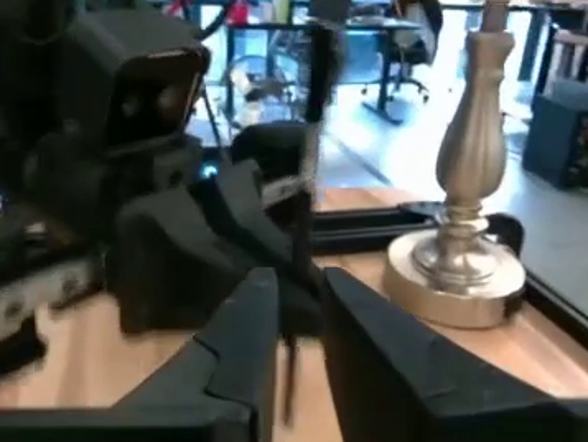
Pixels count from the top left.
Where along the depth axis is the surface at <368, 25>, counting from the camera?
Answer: ~4.61 m.
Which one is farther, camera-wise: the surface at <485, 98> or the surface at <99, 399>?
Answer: The surface at <485, 98>.
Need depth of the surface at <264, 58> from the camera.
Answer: ~4.09 m.
